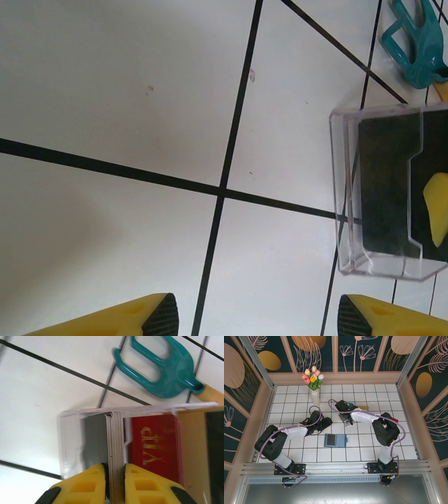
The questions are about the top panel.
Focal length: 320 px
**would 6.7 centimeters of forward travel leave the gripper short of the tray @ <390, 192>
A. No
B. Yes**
B. Yes

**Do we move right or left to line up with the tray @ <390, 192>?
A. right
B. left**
A. right

